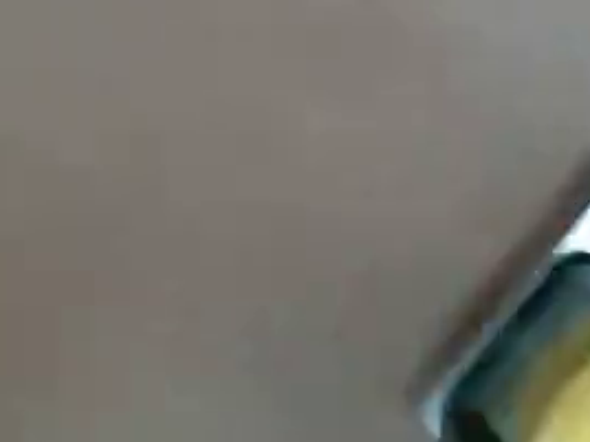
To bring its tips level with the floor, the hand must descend 0.332 meters.
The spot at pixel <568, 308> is 0.023 meters above the floor.
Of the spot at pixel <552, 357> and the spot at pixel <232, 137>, the spot at pixel <552, 357> is higher.
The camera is 0.464 meters above the floor.
